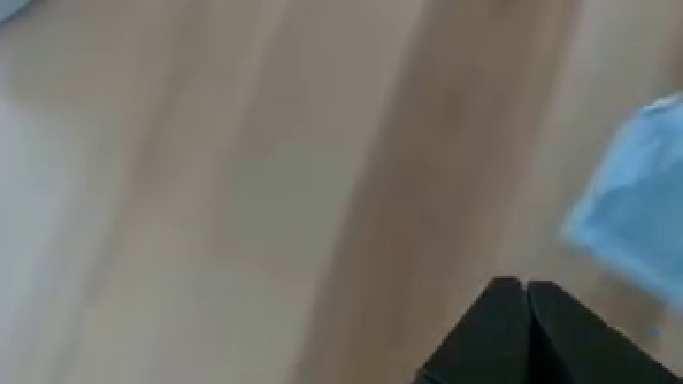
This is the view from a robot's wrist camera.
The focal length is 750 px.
Pixel [5, 290] is further than pixel [622, 120] by how much?
Options: 8.1 cm | 5.5 cm
Answer: 5.5 cm
Compare the depth of pixel [594, 42] and pixel [113, 58]; which is closer to the camera?
Options: pixel [594, 42] | pixel [113, 58]
Answer: pixel [594, 42]
Distance of pixel [102, 240] relative to pixel [187, 242]?
Options: 1.4 cm | 0.7 cm | 6.0 cm | 2.8 cm
Answer: 2.8 cm
Estimate the distance that separates pixel [622, 120] and pixel [113, 58].
Options: 28.7 cm | 9.0 cm | 16.1 cm | 5.0 cm
Answer: 16.1 cm
